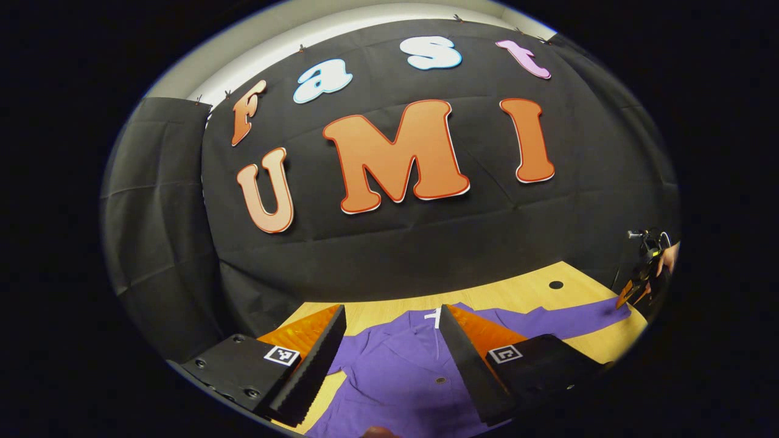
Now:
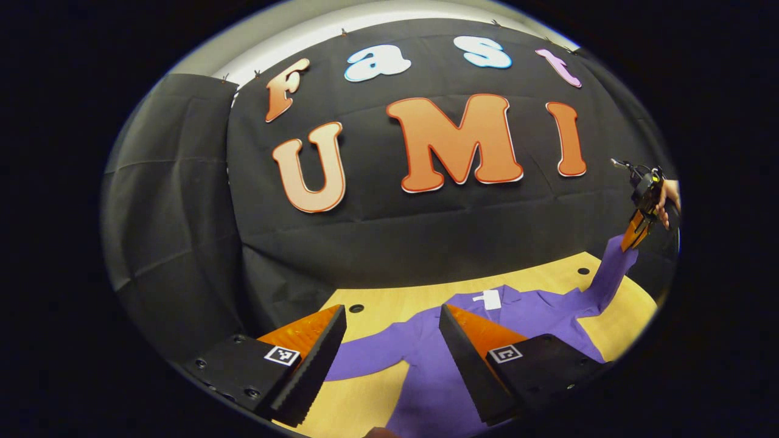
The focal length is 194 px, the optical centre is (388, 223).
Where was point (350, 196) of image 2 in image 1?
[299, 218]
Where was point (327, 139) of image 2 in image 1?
[275, 165]
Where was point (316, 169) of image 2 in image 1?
[270, 193]
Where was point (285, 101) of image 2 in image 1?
[245, 125]
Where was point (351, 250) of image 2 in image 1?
[308, 267]
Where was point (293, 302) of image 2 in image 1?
[268, 312]
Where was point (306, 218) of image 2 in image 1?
[267, 237]
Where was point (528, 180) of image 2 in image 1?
[478, 192]
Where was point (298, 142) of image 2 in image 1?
[255, 167]
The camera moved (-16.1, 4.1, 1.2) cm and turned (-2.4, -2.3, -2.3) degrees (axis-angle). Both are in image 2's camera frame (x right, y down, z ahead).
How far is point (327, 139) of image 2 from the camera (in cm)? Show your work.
In image 1: (275, 165)
Lens distortion: too large to triangulate
Depth ≈ 58.8 cm
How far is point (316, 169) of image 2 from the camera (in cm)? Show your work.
In image 1: (270, 193)
Lens distortion: too large to triangulate
Depth ≈ 65.2 cm
